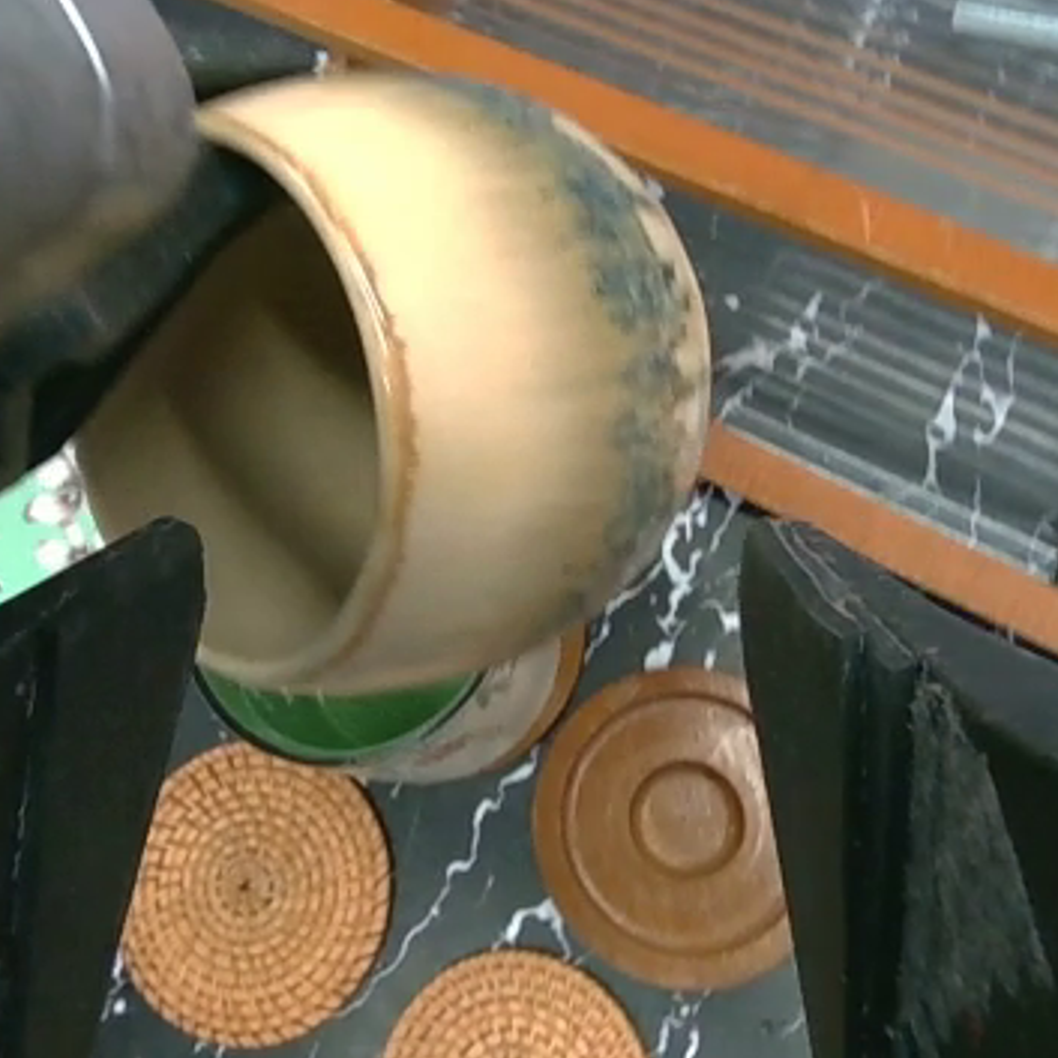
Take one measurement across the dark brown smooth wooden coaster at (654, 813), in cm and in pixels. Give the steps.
Physical size ≈ 10.4 cm
Edges: (626, 680), (679, 987)
Size in the image = √((679 − 626)² + (987 − 680)²) = 312 px
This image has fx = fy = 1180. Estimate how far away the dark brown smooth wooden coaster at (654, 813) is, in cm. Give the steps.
Depth = focal length × physical size ÷ size in the image = 1180 × 10.4 ÷ 312 = 39.3 cm
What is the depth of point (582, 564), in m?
0.18
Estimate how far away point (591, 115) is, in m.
0.34
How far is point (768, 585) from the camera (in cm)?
13.3
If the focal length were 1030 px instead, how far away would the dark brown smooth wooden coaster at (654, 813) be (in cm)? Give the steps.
Depth = focal length × physical size ÷ size in the image = 1030 × 10.4 ÷ 312 = 34.3 cm
